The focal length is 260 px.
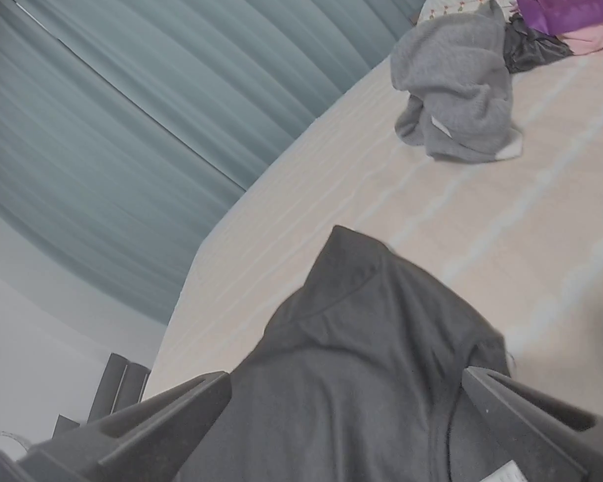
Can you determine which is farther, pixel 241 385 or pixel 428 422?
pixel 241 385

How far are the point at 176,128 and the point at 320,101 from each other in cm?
79.8

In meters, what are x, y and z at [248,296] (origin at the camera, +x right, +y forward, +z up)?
(-0.097, 0.459, -0.100)

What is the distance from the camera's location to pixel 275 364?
277mm

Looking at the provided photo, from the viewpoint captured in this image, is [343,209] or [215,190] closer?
[343,209]

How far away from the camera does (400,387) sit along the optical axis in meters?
0.156

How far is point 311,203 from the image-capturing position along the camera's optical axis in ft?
1.579

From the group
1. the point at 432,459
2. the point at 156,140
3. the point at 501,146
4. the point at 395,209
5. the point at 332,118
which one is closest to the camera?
the point at 432,459

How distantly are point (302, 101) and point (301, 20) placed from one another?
412 millimetres

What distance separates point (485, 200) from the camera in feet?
0.613

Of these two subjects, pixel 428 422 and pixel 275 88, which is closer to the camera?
pixel 428 422

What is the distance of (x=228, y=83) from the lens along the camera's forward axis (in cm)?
118.7

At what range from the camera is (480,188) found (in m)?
0.198

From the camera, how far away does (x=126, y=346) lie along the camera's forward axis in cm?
190.7

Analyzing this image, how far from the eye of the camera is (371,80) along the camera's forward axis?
2.536 feet

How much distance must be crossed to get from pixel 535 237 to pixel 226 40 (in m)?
1.459

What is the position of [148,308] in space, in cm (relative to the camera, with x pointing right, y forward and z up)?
(-141.2, 214.9, -59.9)

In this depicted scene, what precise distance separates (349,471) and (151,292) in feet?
7.621

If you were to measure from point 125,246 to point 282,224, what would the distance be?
5.788ft

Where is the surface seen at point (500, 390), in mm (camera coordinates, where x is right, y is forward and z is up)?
(62, 58, -48)

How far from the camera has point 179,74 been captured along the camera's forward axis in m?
1.143

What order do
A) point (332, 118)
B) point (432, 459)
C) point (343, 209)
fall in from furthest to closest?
point (332, 118), point (343, 209), point (432, 459)

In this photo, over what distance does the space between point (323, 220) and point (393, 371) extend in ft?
0.885
